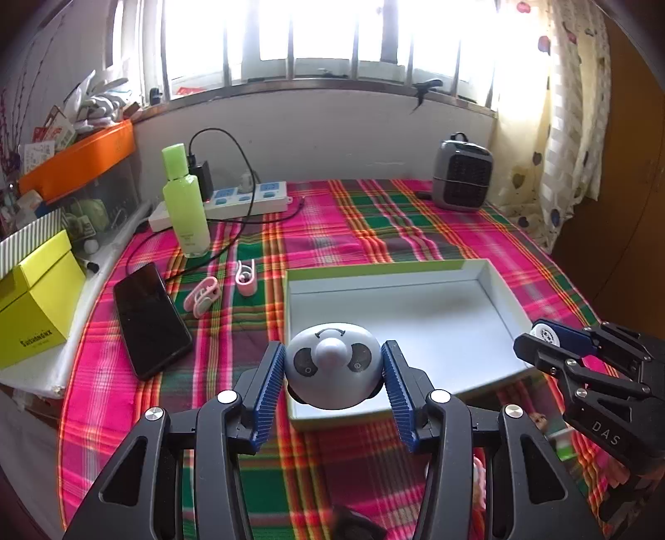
Q1. How far does the camera sit from the round white panda-faced gadget at [333, 366]? I need it in millimeters. Roughly is fine. Answer in JSON.
A1. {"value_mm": 101}

Q2. Give the depth of the power strip at [232, 199] relative to the camera. I need it in millimeters. Roughly is fine. Answer in JSON.
A2. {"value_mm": 390}

Q3. Which one is closer up, the grey heater at [460, 175] or the jar cap at [542, 332]? Answer in JSON.
A3. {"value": "jar cap"}

Q4. Which is closer: the green bottle at [184, 203], the black phone at [149, 316]? Answer in JSON.
A4. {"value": "black phone"}

Q5. Determine whether the shallow green-edged box at [477, 272] is positioned at a distance of less than 130 millimetres from the camera. Answer in JSON.
A5. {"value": false}

Q6. Which is the more faraway one, point [262, 90] or point [207, 236]? Answer in JSON.
A6. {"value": "point [262, 90]"}

Q7. So how far away from us is point [204, 189] in this picture? I need it in millimeters. Roughly is fine. Answer in JSON.
A7. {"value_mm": 371}

Q8. In this picture, how far from the camera is point [341, 210]? I need it in millimeters. Roughly is fine. Answer in JSON.
A8. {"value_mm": 413}

